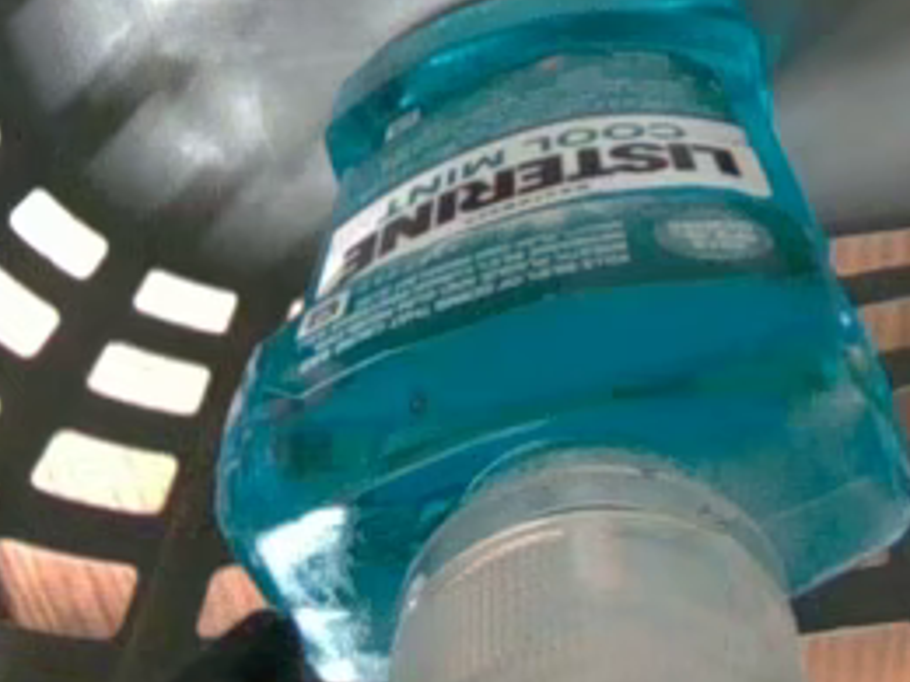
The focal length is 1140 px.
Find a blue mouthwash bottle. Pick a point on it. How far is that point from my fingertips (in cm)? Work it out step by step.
Where the fingertips would meet: pixel (608, 677), depth ≈ 9.5 cm
Blue mouthwash bottle: pixel (568, 449), depth ≈ 10.6 cm
Forward = object depth − fingertip depth = 10.6 − 9.5 = 1.1 cm
Right of the fingertips ≈ -0.4 cm
Down from the fingertips ≈ -1.8 cm
Straight-line distance = √(forward² + right² + down²) = √(1.1² + (-0.4)² + (-1.8)²) = 2.1 cm
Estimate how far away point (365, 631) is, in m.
0.113
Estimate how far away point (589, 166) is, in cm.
13.9
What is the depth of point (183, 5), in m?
0.211
